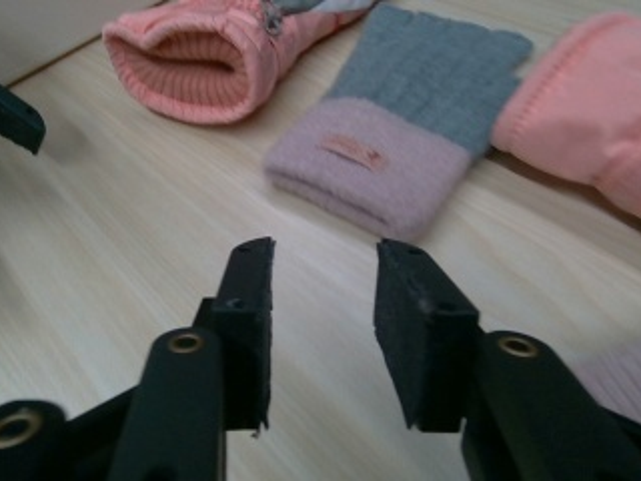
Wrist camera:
Q: Find the distance between the spot at pixel [363, 91] and the camera. In centimetres, please.
A: Approximately 22.2 cm.
Q: Quick one: depth of the spot at pixel [225, 307], in centimetres?
A: Approximately 7.2 cm.
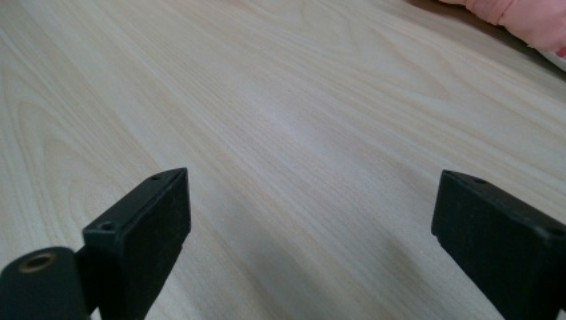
Q: Find the distance between the spot at pixel [159, 136] and the camera. In centimetres, please.
A: Approximately 15.8 cm.
Q: Quick one: depth of the spot at pixel [361, 231], in centimetres?
A: Approximately 12.2 cm.
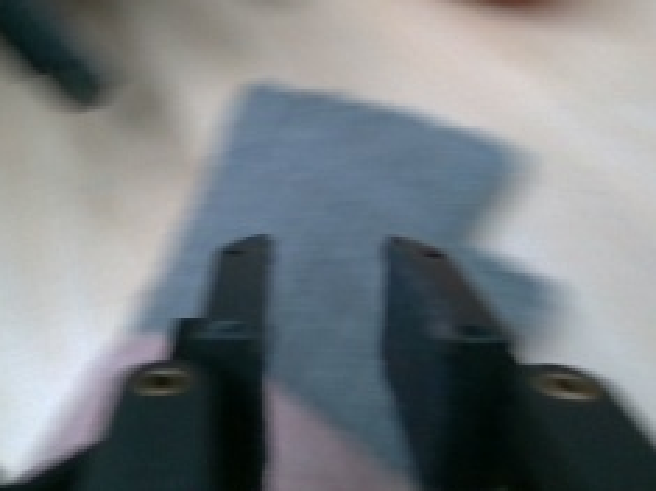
Q: Find the distance between the spot at pixel [355, 272] and the camera. In centimetres, please.
A: Approximately 17.0 cm.
Q: Quick one: depth of the spot at pixel [127, 405], in centimetres?
A: Approximately 6.4 cm.
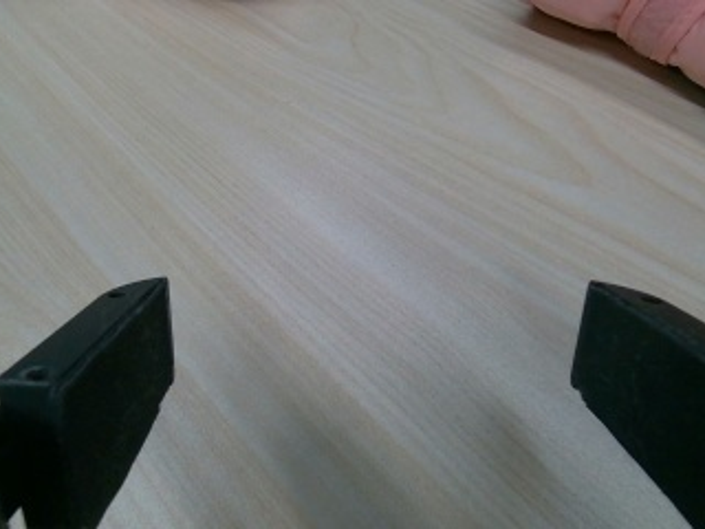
Q: Find the distance between the spot at pixel [364, 309] and the camera. In centimetres, please.
A: Approximately 14.0 cm.
Q: Quick one: depth of the spot at pixel [565, 214], in centimetres?
A: Approximately 15.4 cm.
